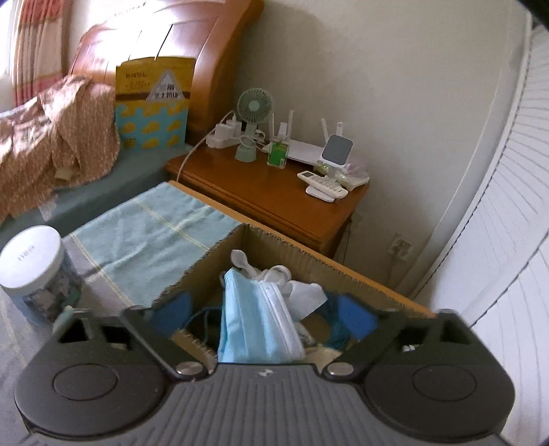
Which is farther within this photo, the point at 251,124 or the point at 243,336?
the point at 251,124

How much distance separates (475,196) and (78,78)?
1468 millimetres

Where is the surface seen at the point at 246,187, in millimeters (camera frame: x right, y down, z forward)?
(-45, -113, 593)

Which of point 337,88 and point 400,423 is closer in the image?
point 400,423

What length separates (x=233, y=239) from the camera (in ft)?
0.86

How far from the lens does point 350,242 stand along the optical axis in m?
0.92

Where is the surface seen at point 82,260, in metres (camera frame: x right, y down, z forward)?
(-0.247, 0.033, 0.280)

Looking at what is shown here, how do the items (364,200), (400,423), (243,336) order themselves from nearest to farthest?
1. (400,423)
2. (243,336)
3. (364,200)

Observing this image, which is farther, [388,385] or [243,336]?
[243,336]

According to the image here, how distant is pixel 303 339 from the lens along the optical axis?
0.661ft

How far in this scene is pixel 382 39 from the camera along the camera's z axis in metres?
0.53

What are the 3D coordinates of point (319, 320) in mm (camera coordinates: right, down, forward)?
(59, 93, 266)

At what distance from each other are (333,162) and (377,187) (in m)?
0.27

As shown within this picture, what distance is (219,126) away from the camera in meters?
0.73

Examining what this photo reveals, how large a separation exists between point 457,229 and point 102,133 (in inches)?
43.80

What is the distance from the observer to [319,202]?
0.59 meters

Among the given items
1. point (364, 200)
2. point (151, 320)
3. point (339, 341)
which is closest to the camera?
point (151, 320)

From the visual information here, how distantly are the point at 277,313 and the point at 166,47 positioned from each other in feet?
3.50

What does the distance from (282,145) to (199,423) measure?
0.69 meters

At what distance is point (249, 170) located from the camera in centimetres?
66.1

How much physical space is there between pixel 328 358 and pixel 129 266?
10.00 inches

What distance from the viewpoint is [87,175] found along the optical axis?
58.0cm

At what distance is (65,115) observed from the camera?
52.6cm
